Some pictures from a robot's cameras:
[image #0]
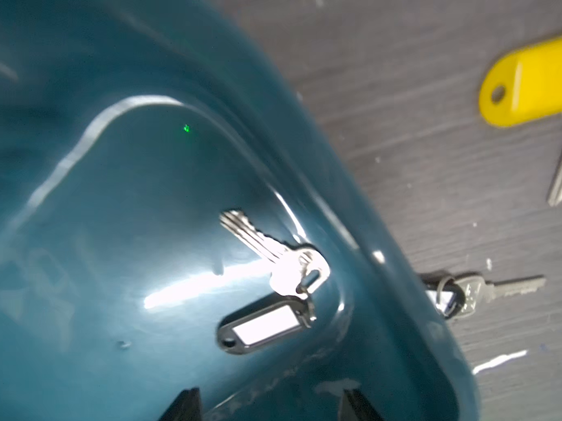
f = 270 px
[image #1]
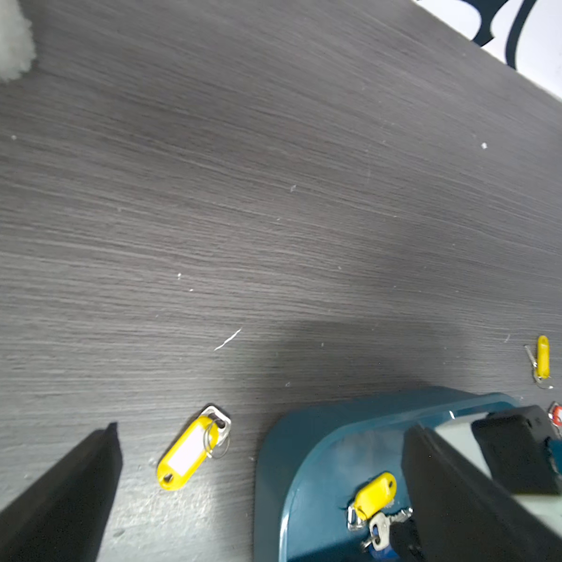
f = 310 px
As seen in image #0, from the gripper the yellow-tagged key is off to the right.
